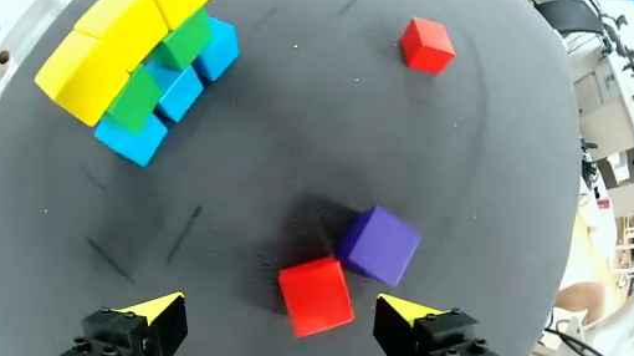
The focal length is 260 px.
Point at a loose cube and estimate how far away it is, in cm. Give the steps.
Position in the image: (316, 296)
Opposite edges: (284, 306), (346, 287)
Size in pixels = √((346 - 284)² + (306 - 287)²) = 65 px
Actual size ≈ 3.0 cm
Depth = focal length · actual size / size in pixels = 260 · 3.0 / 65 = 12.0 cm
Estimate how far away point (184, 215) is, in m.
0.151
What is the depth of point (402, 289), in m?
0.144
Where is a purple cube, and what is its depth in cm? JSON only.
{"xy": [378, 245], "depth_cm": 11.8}
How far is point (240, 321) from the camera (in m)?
0.143
